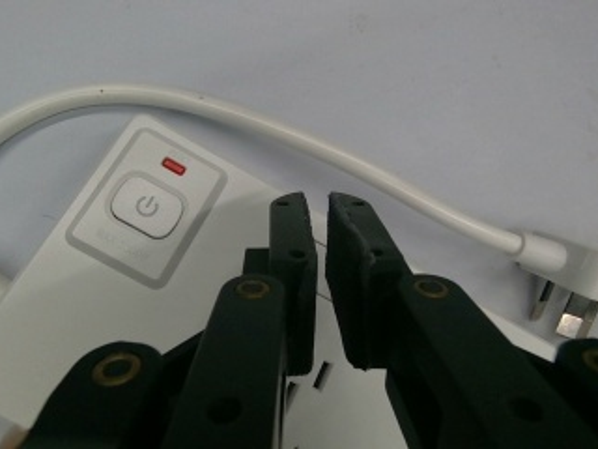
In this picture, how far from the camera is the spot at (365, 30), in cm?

17.3 cm.

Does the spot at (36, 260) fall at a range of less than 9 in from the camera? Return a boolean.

True

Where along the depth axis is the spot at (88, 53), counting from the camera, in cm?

14.1 cm.

